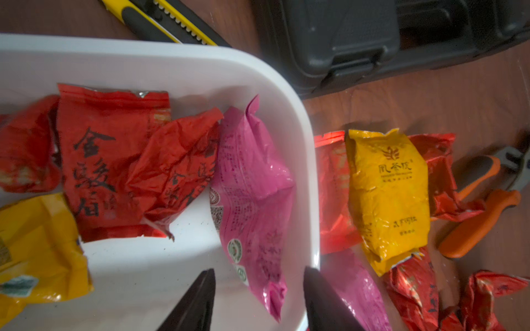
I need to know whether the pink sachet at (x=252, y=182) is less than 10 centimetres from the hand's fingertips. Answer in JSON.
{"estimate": true}
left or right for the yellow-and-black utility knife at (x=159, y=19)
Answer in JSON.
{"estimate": "left"}
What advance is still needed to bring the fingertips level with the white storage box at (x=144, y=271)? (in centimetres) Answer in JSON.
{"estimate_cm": 3.7}
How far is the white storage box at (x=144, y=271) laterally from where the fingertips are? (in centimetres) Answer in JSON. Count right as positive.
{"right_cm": -9.5}
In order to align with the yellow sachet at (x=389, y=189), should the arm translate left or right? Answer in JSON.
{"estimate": "right"}
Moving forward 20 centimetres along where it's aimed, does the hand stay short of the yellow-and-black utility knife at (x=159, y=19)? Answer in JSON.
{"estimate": false}
